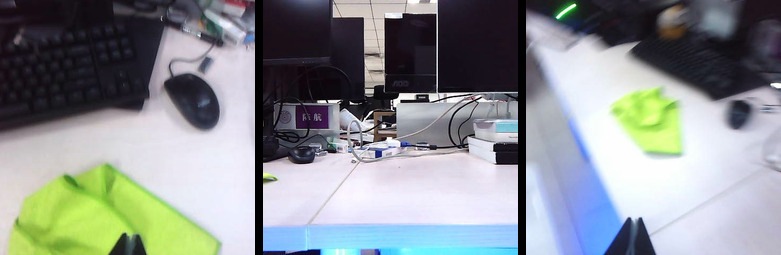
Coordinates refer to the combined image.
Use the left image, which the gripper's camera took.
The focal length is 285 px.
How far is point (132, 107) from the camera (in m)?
0.44
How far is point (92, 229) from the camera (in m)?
0.33
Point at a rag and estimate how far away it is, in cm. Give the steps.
Pixel: (103, 224)
Endpoints: (16, 218), (188, 218)
Size in the image = 188 - 16 = 172 px
Actual size ≈ 20.4 cm
Distance from the camera = focal length · actual size / size in the image = 285 · 20.4 / 172 = 33.8 cm
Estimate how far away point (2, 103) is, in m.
0.40
